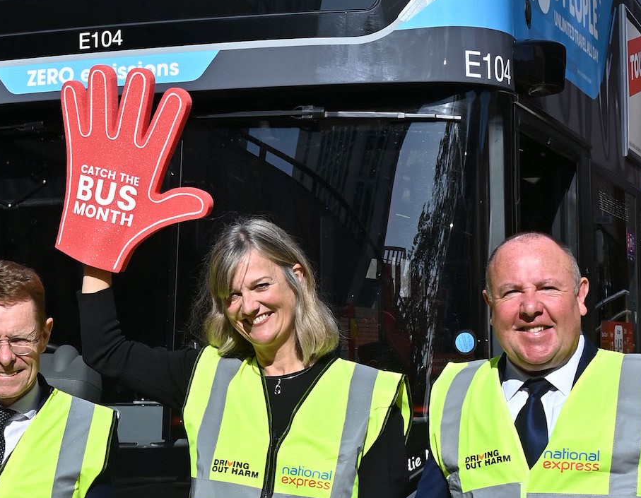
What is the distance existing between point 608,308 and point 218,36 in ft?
8.09

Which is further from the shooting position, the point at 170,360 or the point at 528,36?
the point at 528,36

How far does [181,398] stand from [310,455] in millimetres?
521

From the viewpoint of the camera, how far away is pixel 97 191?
374cm

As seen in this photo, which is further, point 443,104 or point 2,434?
point 443,104

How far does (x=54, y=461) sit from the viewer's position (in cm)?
313

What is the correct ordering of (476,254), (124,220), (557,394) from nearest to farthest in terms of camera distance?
(557,394) < (124,220) < (476,254)

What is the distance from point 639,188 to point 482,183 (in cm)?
266

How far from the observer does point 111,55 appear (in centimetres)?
505

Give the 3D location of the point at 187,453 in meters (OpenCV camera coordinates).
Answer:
(-0.48, 0.73, 4.95)

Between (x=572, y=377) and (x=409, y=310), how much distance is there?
67.7 inches

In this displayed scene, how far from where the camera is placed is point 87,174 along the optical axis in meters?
3.76

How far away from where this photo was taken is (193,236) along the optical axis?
194 inches

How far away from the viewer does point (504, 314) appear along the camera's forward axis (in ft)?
10.1

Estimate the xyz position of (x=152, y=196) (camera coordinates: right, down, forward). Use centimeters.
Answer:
(-45, -14, 372)

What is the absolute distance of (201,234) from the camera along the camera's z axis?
4944 millimetres

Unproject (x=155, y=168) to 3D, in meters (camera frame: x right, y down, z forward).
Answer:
(-0.45, -0.22, 3.71)

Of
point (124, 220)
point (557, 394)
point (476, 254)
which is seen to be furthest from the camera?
point (476, 254)

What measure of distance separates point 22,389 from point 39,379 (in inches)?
6.2

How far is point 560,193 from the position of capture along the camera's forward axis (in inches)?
230

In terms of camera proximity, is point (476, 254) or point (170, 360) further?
point (476, 254)

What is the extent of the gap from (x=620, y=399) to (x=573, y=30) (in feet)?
10.7

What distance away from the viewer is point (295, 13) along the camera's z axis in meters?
4.89
